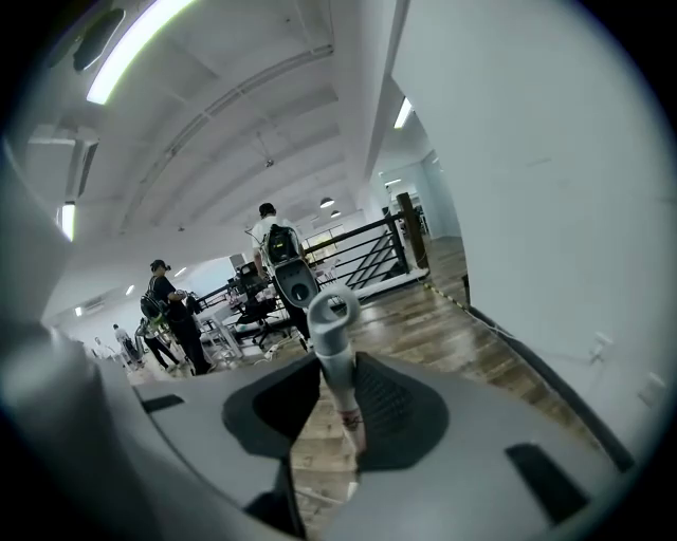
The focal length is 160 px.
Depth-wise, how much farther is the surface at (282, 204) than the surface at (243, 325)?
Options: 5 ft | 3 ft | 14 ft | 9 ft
9 ft
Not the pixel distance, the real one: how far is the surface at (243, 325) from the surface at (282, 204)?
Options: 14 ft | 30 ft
14 ft
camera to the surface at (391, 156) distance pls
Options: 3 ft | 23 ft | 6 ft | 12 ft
12 ft
